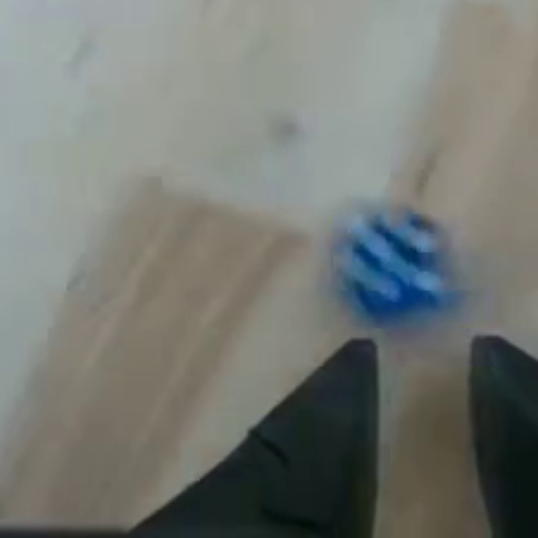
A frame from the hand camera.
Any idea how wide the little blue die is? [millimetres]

18 millimeters.

